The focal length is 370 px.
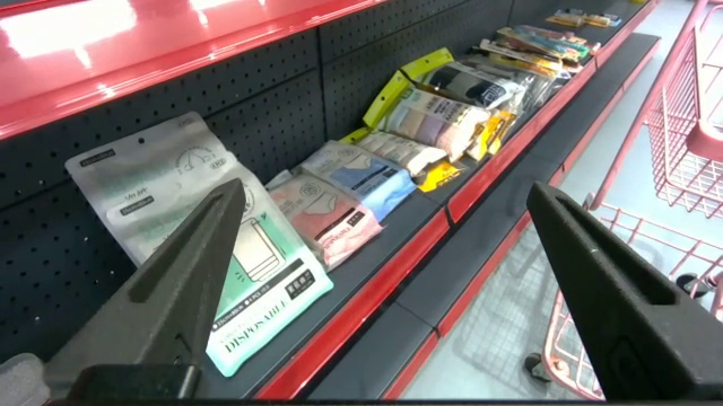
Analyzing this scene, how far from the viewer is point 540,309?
106.5 cm

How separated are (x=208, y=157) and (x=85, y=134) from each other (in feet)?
0.470

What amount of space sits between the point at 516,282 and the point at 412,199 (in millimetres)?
645

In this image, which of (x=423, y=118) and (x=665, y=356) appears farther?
(x=423, y=118)

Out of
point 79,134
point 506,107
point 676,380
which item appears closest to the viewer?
point 676,380

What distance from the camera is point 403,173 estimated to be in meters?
0.649

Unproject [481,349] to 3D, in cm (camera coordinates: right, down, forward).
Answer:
(31.3, 36.8, 97.8)

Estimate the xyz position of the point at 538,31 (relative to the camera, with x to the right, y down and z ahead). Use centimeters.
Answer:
(55.4, -56.5, 117.0)

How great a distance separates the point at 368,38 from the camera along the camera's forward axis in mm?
752

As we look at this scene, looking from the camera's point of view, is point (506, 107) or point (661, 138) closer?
point (661, 138)

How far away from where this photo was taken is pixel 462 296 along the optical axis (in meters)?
0.969

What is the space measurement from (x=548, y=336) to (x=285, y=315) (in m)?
0.702

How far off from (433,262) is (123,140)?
0.776 m

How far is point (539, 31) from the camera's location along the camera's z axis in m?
1.169

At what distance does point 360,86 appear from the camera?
0.794 m

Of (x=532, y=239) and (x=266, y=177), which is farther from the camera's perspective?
(x=532, y=239)

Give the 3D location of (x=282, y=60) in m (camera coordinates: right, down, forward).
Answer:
(-0.135, -0.253, 0.629)

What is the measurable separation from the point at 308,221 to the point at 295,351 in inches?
7.49

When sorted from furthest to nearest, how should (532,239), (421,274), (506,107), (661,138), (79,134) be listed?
(532,239) → (421,274) → (506,107) → (661,138) → (79,134)

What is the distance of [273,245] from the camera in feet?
1.609

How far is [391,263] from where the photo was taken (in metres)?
0.570

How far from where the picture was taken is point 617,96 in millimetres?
1732

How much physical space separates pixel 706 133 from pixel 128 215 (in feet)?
2.353
